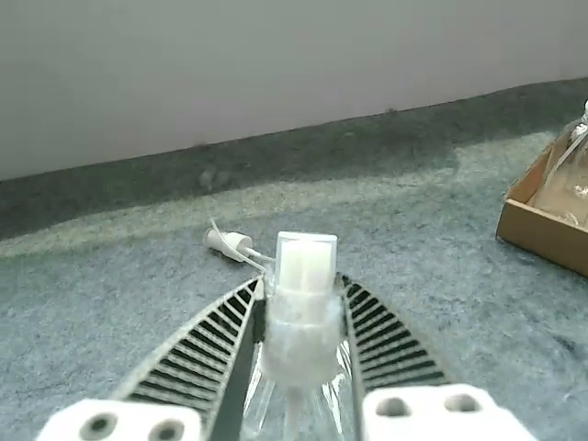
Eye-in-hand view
Q: When you look at this picture and think about how far things are from the camera, which would you say is nearer, the capped bottle near column 296, row 353 or the spot at pixel column 108, row 308?
[1] the capped bottle near column 296, row 353
[2] the spot at pixel column 108, row 308
A: 1
Q: When you look at this picture and think about how far things are from the camera, which would you say is nearer, the spot at pixel column 62, row 277 or the spot at pixel column 378, row 21?
[1] the spot at pixel column 62, row 277
[2] the spot at pixel column 378, row 21
A: 1
Q: When you look at this picture and think about how far things are from the camera, which would you say is nearer, the spot at pixel column 289, row 203 or the spot at pixel column 105, row 324?
[1] the spot at pixel column 289, row 203
[2] the spot at pixel column 105, row 324
A: 2
Q: Could you estimate how far the spot at pixel column 401, row 176 is from the camera?
[1] 0.233m
[2] 0.428m
[3] 0.127m
A: 2
Q: what is distance between the spot at pixel column 62, row 277 and the capped bottle near column 296, row 353
[1] 0.317m
[2] 0.679m
[3] 0.148m
[4] 1.457m
A: 1
Q: Find the depth of the spot at pixel column 338, row 208.
[1] 0.401m
[2] 1.522m
[3] 2.965m
[4] 0.781m
A: 1
Q: Could you work out the distance between the spot at pixel column 289, row 203 and the spot at pixel column 378, row 21?
[1] 0.147m
[2] 0.063m
[3] 0.225m
[4] 0.096m
A: 3
Q: Could you work out the distance between the spot at pixel column 105, row 324 and the spot at pixel column 401, row 176?
[1] 0.304m
[2] 0.489m
A: 1
